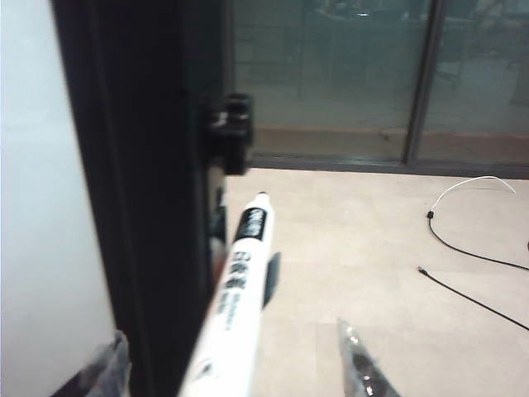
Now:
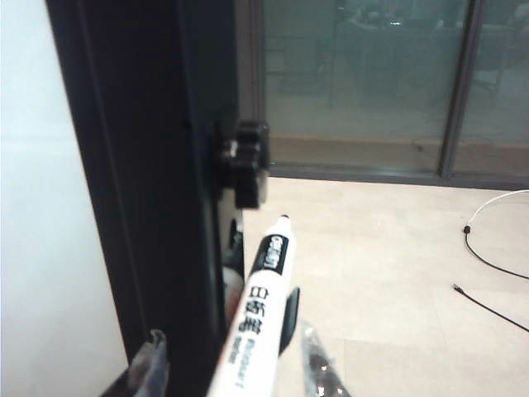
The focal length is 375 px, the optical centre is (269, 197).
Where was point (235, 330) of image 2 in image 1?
[221, 288]
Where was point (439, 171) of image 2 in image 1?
[404, 160]
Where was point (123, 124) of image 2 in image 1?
[122, 94]
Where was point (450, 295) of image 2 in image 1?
[415, 277]
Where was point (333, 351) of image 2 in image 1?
[306, 335]
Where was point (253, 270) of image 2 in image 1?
[235, 239]
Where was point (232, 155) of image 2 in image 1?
[221, 124]
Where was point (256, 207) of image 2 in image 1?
[241, 174]
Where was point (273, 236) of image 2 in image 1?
[253, 210]
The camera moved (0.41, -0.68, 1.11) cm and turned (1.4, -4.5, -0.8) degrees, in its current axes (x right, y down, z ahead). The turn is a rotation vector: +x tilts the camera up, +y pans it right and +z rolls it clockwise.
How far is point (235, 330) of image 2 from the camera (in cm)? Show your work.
In image 1: (221, 288)
Lens distortion: small
With the camera's turn undone = (221, 288) rotated by (-1.4, 4.5, 0.8) degrees = (249, 297)
Disparity in y = 297 - 330 = -33 px
Pixels from centre = 297 - 197 = 100 px
Depth = (focal length × move down - pixels from centre × move ahead) / disparity = (375 × (-0.68) - 100 × 1.11) / (-33) = (-255 - 111) / (-33) = -366 / (-33) = 11.1 cm
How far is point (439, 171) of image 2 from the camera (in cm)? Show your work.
In image 1: (404, 160)
Lens distortion: small
With the camera's turn undone = (404, 160) rotated by (-1.4, 4.5, 0.8) degrees = (438, 170)
Disparity in x = 438 - 439 = -1 px, too small to triangulate
Estimated depth ≈ 199.7 cm
